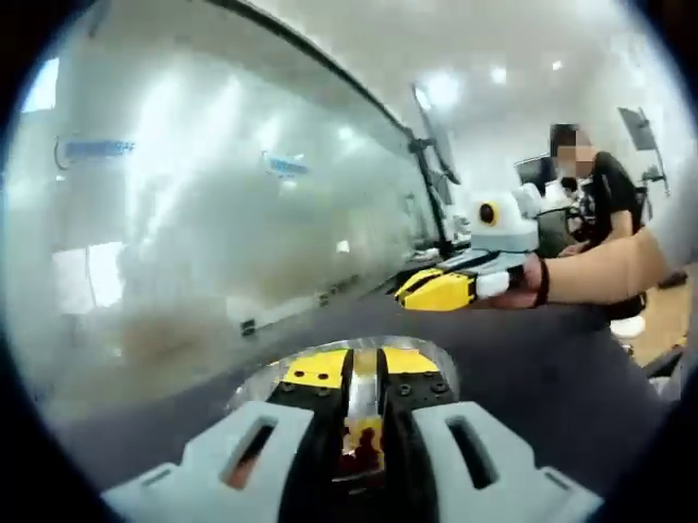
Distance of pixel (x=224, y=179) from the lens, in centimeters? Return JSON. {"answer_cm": 53.9}
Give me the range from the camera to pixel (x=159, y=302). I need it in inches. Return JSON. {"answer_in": 13.7}
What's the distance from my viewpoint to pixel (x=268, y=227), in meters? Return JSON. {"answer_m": 0.664}
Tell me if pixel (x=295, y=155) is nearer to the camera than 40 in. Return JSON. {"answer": true}
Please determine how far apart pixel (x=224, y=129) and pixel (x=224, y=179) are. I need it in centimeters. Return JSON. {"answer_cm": 17.6}
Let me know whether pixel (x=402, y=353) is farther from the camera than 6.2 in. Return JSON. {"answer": false}
